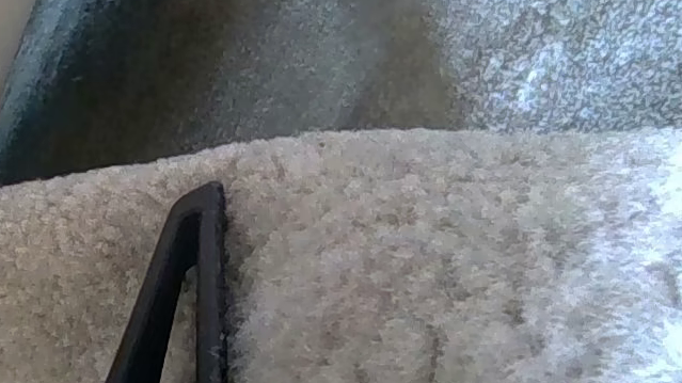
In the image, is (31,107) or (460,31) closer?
(460,31)

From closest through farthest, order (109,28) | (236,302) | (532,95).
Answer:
(236,302) → (532,95) → (109,28)

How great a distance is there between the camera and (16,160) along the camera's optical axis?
0.645 meters

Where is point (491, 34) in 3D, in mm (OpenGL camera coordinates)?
(62, 67, -314)

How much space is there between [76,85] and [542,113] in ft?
1.369

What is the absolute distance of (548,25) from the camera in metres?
0.296

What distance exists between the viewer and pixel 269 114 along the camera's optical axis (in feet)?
1.335

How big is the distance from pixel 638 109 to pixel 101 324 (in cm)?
21.2

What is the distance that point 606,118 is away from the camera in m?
0.275

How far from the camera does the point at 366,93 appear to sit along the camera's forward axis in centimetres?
35.7

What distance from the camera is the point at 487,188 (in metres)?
0.125

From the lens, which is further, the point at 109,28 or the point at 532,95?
the point at 109,28

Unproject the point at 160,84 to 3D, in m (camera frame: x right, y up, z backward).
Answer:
(-0.131, 0.078, -0.489)

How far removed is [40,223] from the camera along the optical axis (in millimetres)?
143

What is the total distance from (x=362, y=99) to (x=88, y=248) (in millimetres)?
235

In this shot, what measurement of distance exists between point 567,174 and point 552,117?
0.174m

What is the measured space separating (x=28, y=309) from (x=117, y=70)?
16.52 inches

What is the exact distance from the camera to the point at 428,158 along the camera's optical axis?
0.439ft

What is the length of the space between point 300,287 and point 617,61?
0.202 meters

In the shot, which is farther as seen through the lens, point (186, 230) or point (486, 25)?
point (486, 25)

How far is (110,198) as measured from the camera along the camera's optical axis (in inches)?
5.53

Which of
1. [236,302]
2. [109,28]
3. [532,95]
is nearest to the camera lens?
[236,302]

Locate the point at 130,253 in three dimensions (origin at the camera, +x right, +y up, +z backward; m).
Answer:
(-0.043, -0.013, -0.136)
